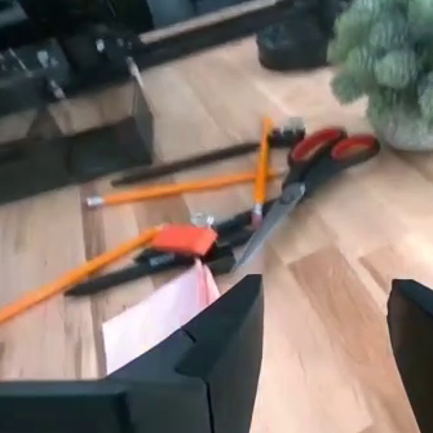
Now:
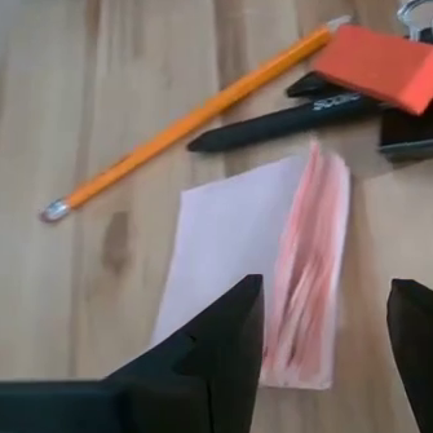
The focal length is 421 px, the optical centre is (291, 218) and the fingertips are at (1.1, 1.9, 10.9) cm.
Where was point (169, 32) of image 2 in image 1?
[47, 237]
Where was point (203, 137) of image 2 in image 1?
[77, 286]
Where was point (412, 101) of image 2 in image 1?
[200, 250]
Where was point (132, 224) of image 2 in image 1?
[7, 350]
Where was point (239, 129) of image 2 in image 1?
[104, 278]
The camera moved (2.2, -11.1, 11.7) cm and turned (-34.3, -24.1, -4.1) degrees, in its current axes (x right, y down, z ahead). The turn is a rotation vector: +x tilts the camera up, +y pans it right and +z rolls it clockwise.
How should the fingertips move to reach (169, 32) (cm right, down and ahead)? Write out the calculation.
Same point in image 1: (47, 237)
Lens distortion: small
Corrected for the turn = (47, 237) rotated by (34.3, 24.1, 4.1) degrees = (238, -41)
Parallax in y = -41 - 32 = -73 px
Pixels from centre = -41 - 218 = -259 px
Depth = (focal length * move down - pixels from centre * move ahead) / parallax = (421 * (-11.1) - (-259) * 11.7) / (-73) = (-4673.1 - (-3030.3)) / (-73) = -1642.8 / (-73) = 22.5 cm
Right of the camera = (x - centre x) * depth / focal length = (169 - 291) * 22.5 / 421 = -6.5 cm
Down from the camera = (y - centre y) * depth / focal length = (32 - 218) * 22.5 / 421 = -9.9 cm
Offset = (right, down, depth) - fingertips = (-6.5, -9.9, 22.5) - (1.1, 1.9, 10.9) = (-7.6, -11.8, 11.6) cm
If I closed now, would that point be between the fingertips? no
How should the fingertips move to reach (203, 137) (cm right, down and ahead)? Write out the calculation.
Same point in image 1: (77, 286)
Lens distortion: small
Corrected for the turn = (77, 286) rotated by (34.3, 24.1, 4.1) degrees = (270, 15)
Parallax in y = 15 - 137 = -122 px
Pixels from centre = 15 - 218 = -203 px
Depth = (focal length * move down - pixels from centre * move ahead) / parallax = (421 * (-11.1) - (-203) * 11.7) / (-122) = (-4673.1 - (-2375.1)) / (-122) = -2298 / (-122) = 18.8 cm
Right of the camera = (x - centre x) * depth / focal length = (203 - 291) * 18.8 / 421 = -3.9 cm
Down from the camera = (y - centre y) * depth / focal length = (137 - 218) * 18.8 / 421 = -3.6 cm
Offset = (right, down, depth) - fingertips = (-3.9, -3.6, 18.8) - (1.1, 1.9, 10.9) = (-5.0, -5.5, 7.9) cm
If I closed now, would that point be between the fingertips? no
